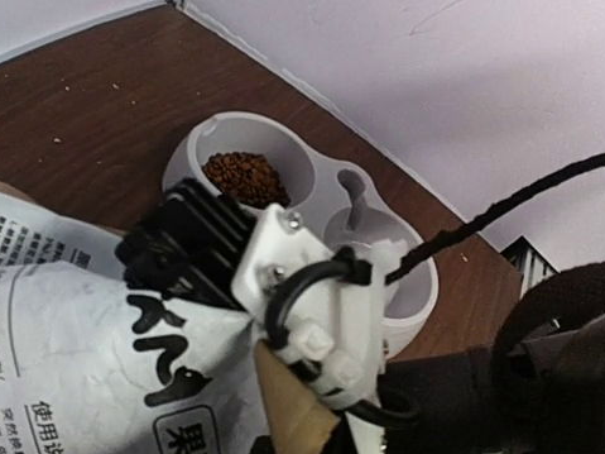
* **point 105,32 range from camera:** 51.0 centimeters
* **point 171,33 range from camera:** 56.4 centimeters
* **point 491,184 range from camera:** 59.8 centimeters
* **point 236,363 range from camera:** 9.2 centimeters
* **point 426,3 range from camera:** 50.1 centimeters
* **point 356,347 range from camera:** 8.9 centimeters
